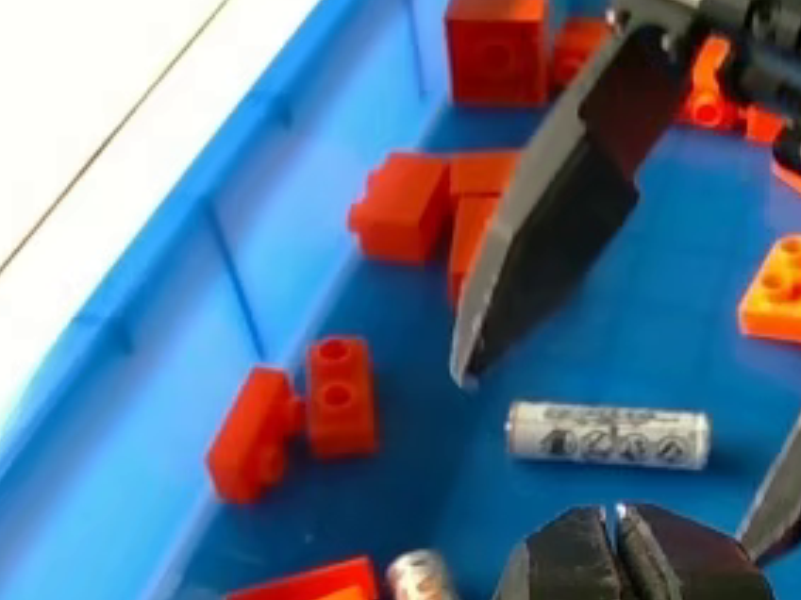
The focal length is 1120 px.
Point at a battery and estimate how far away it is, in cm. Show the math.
Location: (604, 434)
Opposite edges: (504, 429), (710, 443)
Span in the image = √((710 - 504)² + (443 - 429)²) = 206 px
True span ≈ 4.5 cm
Distance = focal length × true span / span in the image = 1120 × 4.5 / 206 = 24.5 cm
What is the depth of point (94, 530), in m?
0.217
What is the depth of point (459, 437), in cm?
26.2
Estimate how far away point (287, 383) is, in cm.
25.7
